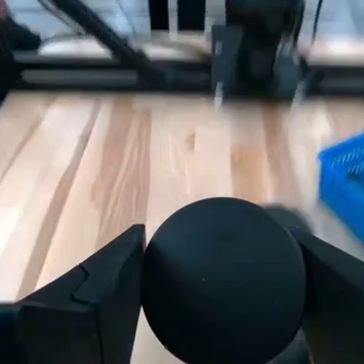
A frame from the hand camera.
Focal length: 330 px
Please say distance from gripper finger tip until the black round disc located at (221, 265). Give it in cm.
2.2

